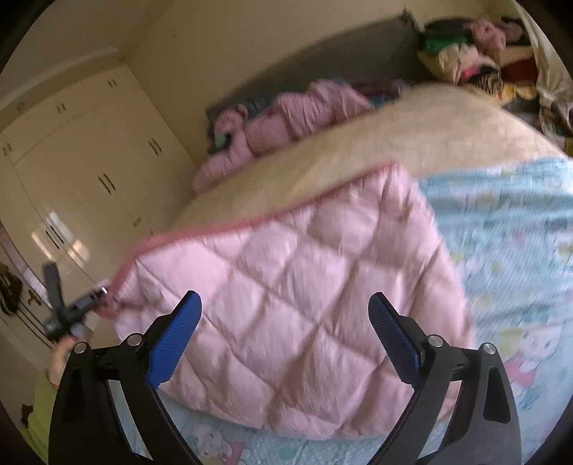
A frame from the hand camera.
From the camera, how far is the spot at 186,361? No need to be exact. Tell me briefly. I'd say 0.2 meters.
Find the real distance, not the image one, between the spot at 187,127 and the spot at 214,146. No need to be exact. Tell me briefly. My estimate is 1.3 meters.
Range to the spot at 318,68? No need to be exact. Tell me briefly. I'd say 1.4 meters.
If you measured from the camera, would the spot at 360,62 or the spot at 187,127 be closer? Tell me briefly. The spot at 360,62 is nearer the lens.
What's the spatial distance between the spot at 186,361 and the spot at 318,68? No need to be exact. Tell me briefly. Close to 1.9 meters.
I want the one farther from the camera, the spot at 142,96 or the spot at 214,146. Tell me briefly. The spot at 142,96 lies farther out.
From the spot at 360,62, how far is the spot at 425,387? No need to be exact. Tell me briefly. 1.9 meters
